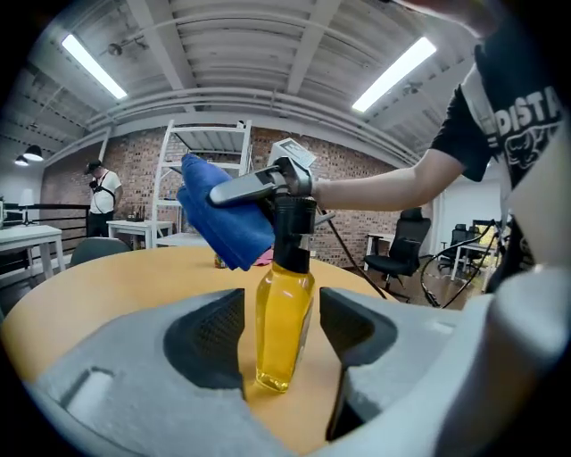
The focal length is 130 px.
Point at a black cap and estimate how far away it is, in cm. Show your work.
Pixel: (294, 222)
Edges: (289, 269), (296, 197)
Size in pixels = sqrt((296 - 289)^2 + (269 - 197)^2) = 72 px
Actual size: about 5.0 cm
Depth = focal length * actual size / size in pixels = 130 * 5.0 / 72 = 9.0 cm
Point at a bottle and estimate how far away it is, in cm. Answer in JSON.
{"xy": [284, 297], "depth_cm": 8.7}
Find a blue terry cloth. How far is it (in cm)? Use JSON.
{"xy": [238, 234], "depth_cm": 14.3}
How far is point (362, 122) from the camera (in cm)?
171.0
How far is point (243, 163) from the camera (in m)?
1.281
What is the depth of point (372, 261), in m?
1.335
